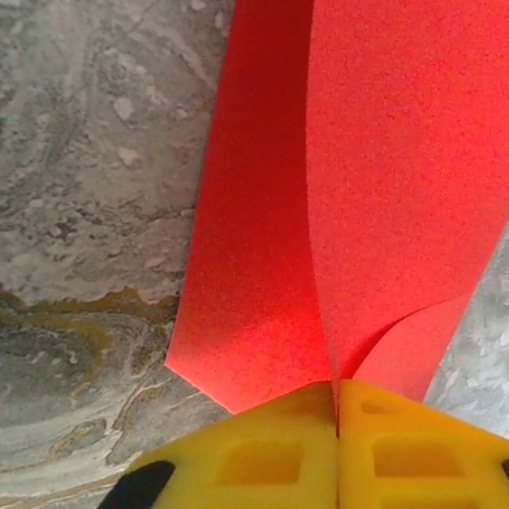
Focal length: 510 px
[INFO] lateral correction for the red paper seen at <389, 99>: 0.4 inches right
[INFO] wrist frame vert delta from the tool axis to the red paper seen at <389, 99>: 2.0 inches up
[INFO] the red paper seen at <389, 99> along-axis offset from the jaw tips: 0.9 inches
